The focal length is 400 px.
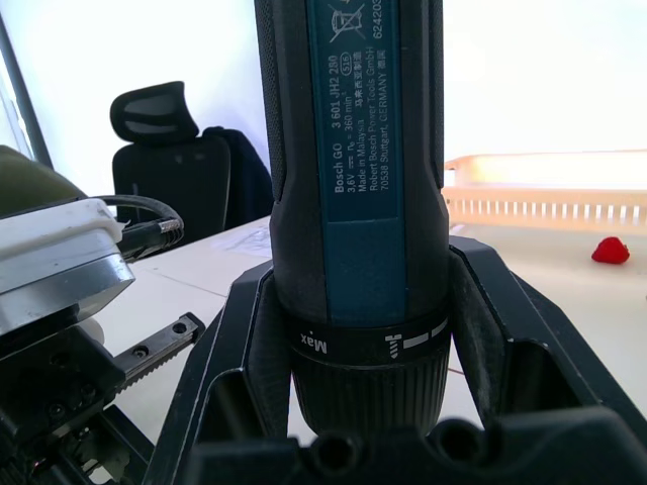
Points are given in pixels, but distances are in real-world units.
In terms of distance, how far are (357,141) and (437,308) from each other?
3.6 centimetres

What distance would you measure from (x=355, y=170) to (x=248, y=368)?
0.119ft

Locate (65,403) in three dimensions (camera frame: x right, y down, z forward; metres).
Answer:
(-0.091, 0.057, 0.136)

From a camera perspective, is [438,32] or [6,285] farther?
[6,285]

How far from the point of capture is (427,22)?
0.064m

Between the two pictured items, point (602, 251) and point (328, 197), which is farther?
point (602, 251)

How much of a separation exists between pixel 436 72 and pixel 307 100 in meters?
0.022

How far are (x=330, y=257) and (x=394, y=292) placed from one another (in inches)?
0.53

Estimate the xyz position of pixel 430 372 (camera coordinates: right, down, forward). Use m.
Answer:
(0.022, 0.027, 0.081)

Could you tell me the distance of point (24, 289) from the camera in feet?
0.332

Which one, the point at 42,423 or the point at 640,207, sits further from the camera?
the point at 640,207

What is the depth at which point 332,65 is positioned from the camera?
0.063m

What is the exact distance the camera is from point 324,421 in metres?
0.086

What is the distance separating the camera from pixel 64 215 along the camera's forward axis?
0.364 feet

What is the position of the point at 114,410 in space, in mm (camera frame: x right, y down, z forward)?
(-83, 67, 154)

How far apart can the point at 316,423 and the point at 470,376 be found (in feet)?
0.119

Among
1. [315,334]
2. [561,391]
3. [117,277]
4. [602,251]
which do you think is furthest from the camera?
[602,251]

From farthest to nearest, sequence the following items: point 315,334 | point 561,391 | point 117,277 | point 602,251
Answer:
1. point 602,251
2. point 117,277
3. point 315,334
4. point 561,391

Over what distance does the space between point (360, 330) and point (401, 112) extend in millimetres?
40

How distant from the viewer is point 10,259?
100 millimetres

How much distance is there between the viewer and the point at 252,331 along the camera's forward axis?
0.067m

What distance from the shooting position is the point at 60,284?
0.352ft

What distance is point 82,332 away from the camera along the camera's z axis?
0.154 m
